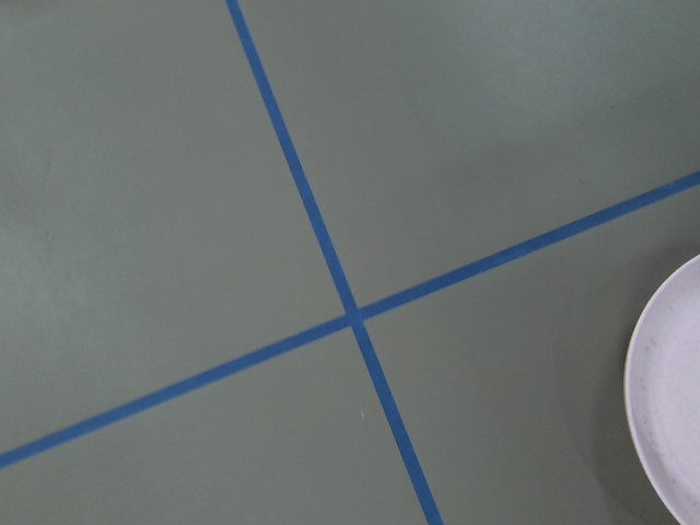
Question: Estimate the camera's range to the point at 630,106.
Answer: About 414 mm.

Question: Let me know the depth of the point at 654,306.
Answer: About 350 mm.

Question: I'd like the distance from the camera to the point at 258,415.
Answer: About 374 mm.

Question: In this picture, how far from the camera is the point at 676,41?
Answer: About 425 mm.

Question: Range to the point at 311,438?
Answer: About 369 mm.

Question: Between the point at 354,463 and the point at 139,141, which is further from where the shot was taken?
Answer: The point at 139,141.

